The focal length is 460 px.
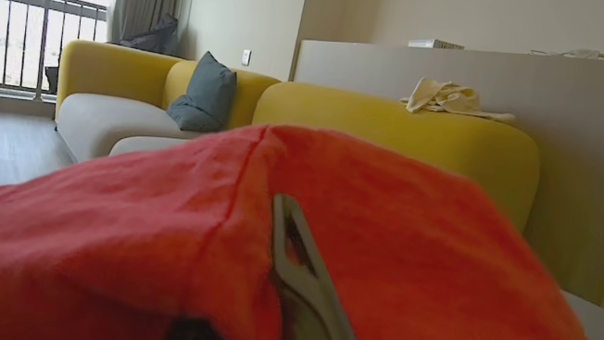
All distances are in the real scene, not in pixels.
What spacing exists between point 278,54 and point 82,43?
1241 millimetres

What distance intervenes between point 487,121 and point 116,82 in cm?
225.3

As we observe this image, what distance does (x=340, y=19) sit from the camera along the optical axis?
233.7 centimetres

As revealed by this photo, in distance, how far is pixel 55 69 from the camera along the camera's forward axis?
9.953 ft

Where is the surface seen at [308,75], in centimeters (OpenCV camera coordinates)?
(3.1, -42.0, 204.8)

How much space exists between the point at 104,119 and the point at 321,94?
37.69 inches

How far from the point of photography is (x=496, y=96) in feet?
4.368

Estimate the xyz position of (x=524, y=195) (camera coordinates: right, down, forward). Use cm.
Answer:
(52.9, 5.8, 116.2)

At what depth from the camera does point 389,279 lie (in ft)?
0.390

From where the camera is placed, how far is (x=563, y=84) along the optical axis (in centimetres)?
119.3

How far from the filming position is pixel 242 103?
1978 mm

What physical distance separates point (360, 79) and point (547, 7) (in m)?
0.647

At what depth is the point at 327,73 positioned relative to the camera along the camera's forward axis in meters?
1.936

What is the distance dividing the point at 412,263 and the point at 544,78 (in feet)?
4.212

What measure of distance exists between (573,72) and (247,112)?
47.15 inches

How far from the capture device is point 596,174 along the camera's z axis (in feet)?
3.697

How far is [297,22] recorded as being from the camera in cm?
222.0

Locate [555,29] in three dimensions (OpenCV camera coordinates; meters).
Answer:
(0.811, -0.453, 1.525)
